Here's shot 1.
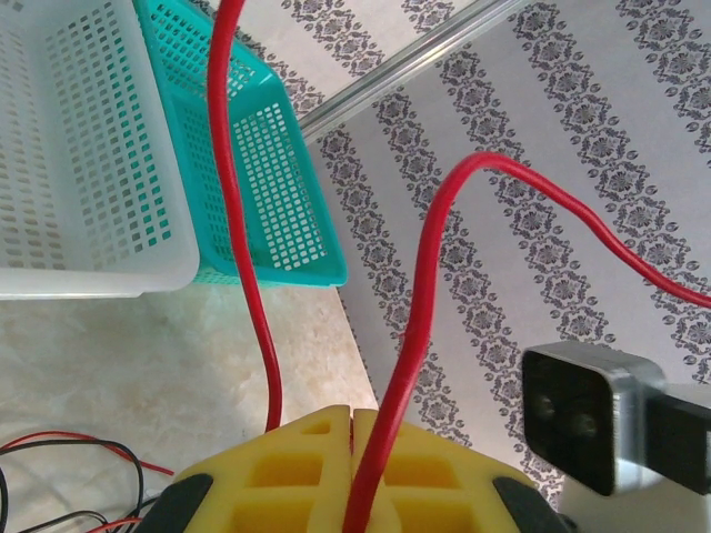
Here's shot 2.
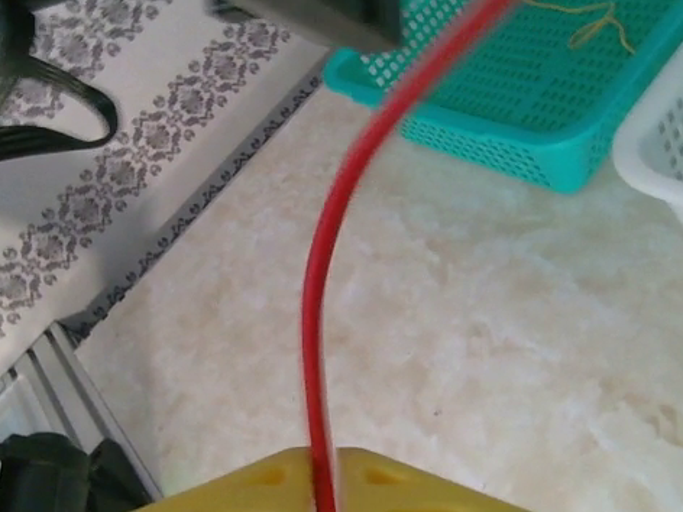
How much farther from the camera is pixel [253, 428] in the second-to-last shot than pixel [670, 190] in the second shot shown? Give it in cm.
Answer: 16.6cm
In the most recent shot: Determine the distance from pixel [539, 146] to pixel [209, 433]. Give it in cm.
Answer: about 34.7cm
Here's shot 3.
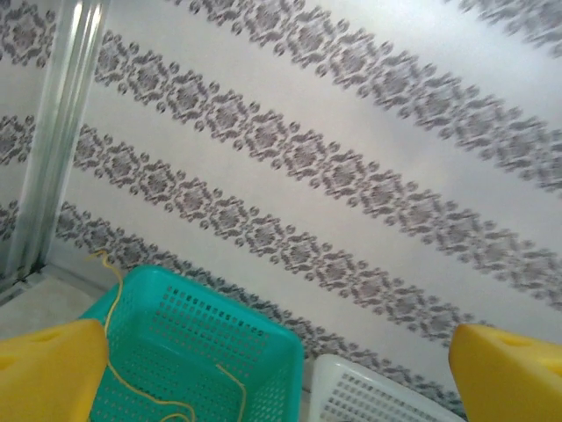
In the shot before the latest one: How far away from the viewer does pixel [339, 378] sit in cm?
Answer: about 45.8cm
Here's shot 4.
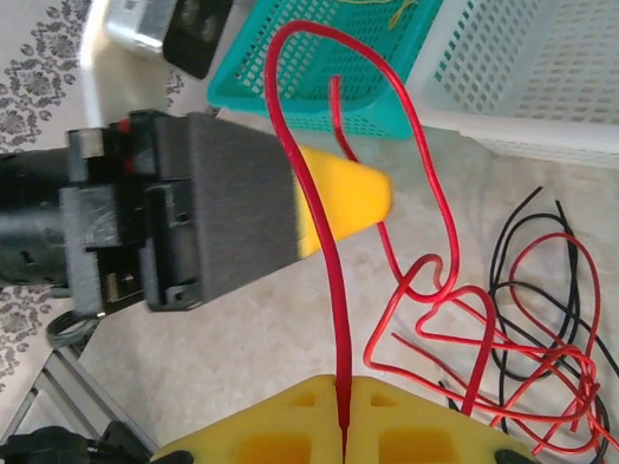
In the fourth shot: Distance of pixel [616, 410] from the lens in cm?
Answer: about 28.2cm
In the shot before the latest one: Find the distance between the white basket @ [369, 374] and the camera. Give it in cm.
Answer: about 49.8cm
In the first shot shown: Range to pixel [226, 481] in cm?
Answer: about 6.3cm
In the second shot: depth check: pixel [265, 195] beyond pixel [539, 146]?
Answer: yes
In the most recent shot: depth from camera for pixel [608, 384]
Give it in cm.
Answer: about 29.0cm
